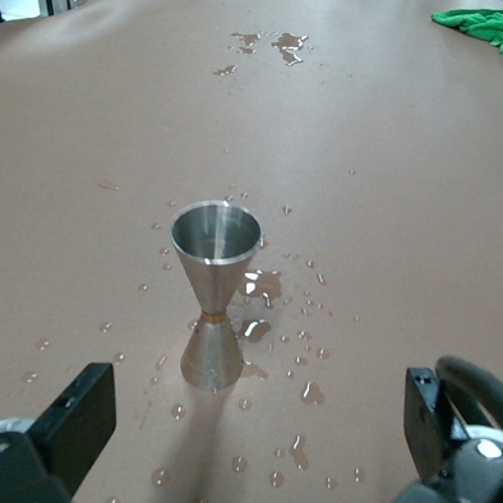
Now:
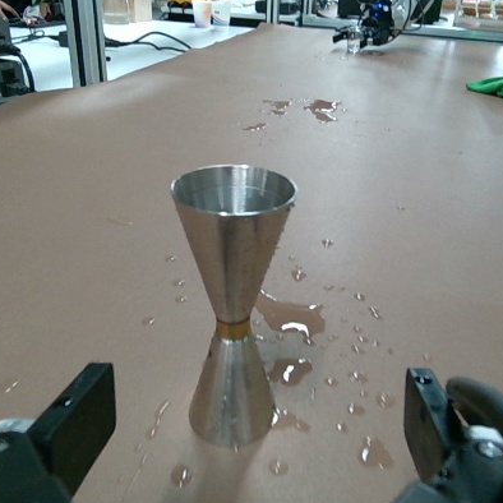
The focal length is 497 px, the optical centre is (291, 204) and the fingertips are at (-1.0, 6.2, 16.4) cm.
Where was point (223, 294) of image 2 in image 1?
[209, 300]
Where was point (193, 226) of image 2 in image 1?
[188, 265]
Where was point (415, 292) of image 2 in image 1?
[355, 260]
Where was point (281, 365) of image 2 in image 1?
[247, 324]
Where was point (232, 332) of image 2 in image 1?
[214, 319]
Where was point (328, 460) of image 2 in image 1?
[280, 398]
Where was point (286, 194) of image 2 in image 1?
[254, 237]
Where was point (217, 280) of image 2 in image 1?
[205, 293]
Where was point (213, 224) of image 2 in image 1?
[203, 267]
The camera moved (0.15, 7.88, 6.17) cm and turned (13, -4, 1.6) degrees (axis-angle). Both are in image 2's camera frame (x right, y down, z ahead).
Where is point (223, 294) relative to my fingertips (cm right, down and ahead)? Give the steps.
In image 1: (209, 300)
Lens distortion: small
With the camera's turn undone = (209, 300) rotated by (-13, 4, -1.6) degrees = (244, 425)
Shift in y = 425 - 294 = 131 px
Pixels from centre = 425 - 204 = 221 px
Depth = (focal length × move down - pixels from centre × move ahead) / shift = (497 × 7.88 - 221 × 6.17) / 131 = (3916.36 - 1363.57) / 131 = 2552.79 / 131 = 19.5 cm
Right of the camera = (x - centre x) × depth / focal length = (223 - 291) × 19.5 / 497 = -2.7 cm
Down from the camera = (y - centre y) × depth / focal length = (294 - 204) × 19.5 / 497 = 3.5 cm
Offset = (right, down, depth) - fingertips = (-2.7, 3.5, 19.5) - (-1.0, 6.2, 16.4) = (-1.7, -2.7, 3.1) cm
If I closed now, would that point be between the fingertips? no
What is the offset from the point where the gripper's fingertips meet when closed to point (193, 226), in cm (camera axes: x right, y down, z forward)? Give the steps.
In image 1: (188, 265)
Lens distortion: small
With the camera's turn undone = (188, 265) rotated by (-13, 4, -1.6) degrees = (223, 386)
Shift in y = 386 - 226 = 160 px
Pixels from centre = 386 - 204 = 182 px
Depth = (focal length × move down - pixels from centre × move ahead) / shift = (497 × 7.88 - 182 × 6.17) / 160 = (3916.36 - 1122.94) / 160 = 2793.42 / 160 = 17.5 cm
Right of the camera = (x - centre x) × depth / focal length = (193 - 291) × 17.5 / 497 = -3.5 cm
Down from the camera = (y - centre y) × depth / focal length = (226 - 204) × 17.5 / 497 = 0.8 cm
Offset = (right, down, depth) - fingertips = (-3.5, 0.8, 17.5) - (-1.0, 6.2, 16.4) = (-2.5, -5.4, 1.1) cm
If I closed now, would that point be between the fingertips? no
